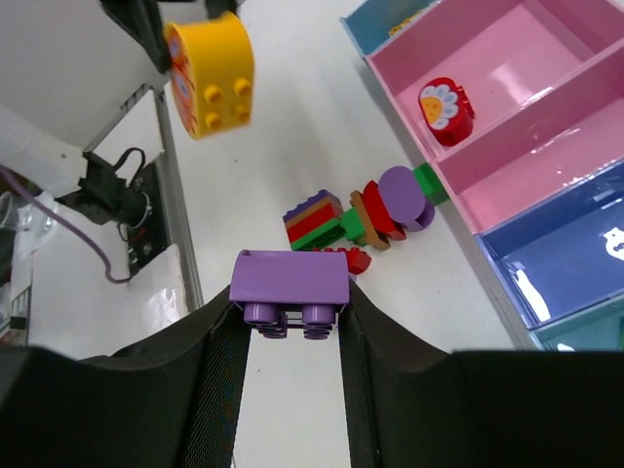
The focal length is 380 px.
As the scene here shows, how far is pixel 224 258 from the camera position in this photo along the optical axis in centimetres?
53.9

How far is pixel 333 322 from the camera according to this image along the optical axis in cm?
10.3

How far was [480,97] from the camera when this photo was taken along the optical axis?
1.262ft

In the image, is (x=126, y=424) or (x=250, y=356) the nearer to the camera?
(x=126, y=424)

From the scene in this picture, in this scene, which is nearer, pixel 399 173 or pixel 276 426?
pixel 399 173

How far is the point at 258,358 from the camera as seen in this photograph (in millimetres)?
458

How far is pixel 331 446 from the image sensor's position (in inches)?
14.92

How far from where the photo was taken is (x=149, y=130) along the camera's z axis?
756mm

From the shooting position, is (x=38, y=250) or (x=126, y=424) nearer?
(x=126, y=424)

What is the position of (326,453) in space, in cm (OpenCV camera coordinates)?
(1.4, 21.4, 37.9)

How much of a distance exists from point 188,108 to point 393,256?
25.9cm

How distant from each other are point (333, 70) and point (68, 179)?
0.395 meters

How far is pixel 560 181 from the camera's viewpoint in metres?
0.324

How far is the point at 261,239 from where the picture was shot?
0.508m

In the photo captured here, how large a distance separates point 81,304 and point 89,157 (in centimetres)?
31.7

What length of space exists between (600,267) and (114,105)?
36.48 inches

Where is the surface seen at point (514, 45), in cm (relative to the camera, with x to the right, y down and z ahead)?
(20.3, -19.5, 37.9)
